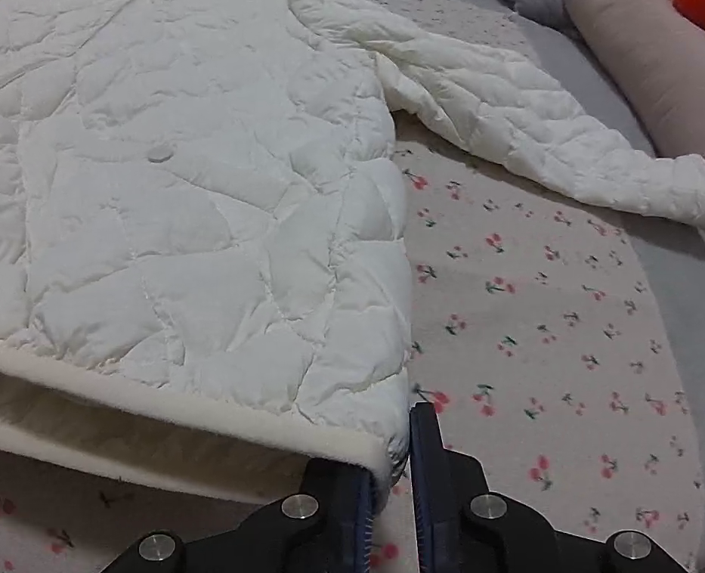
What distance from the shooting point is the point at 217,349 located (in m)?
0.15

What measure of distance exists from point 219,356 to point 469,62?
0.31 m

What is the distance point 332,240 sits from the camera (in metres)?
0.18

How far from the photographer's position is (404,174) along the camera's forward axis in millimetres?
293

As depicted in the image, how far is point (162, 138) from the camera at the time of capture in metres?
0.22

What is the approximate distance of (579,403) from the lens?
0.22 meters

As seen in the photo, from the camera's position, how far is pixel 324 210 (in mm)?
199

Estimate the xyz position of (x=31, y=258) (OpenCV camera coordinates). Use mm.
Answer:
(-134, -12, 161)

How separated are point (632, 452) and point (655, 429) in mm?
29

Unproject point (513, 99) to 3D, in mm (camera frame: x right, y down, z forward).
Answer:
(125, -150, 336)

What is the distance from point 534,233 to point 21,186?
0.31 meters

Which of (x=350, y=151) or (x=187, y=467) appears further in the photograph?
(x=350, y=151)

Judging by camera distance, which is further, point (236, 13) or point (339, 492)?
point (236, 13)

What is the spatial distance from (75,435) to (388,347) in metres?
0.10

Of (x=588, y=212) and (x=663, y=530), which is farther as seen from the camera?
(x=588, y=212)

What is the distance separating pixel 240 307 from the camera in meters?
0.16

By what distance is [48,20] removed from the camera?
10.84 inches

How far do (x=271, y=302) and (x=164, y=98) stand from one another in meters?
0.16

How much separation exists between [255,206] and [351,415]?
0.373ft

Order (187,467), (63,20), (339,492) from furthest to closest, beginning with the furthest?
(63,20), (187,467), (339,492)

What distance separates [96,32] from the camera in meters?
0.28

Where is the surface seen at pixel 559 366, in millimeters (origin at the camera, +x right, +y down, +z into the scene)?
(113, 44, 237)

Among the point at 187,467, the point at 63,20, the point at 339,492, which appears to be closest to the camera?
the point at 339,492
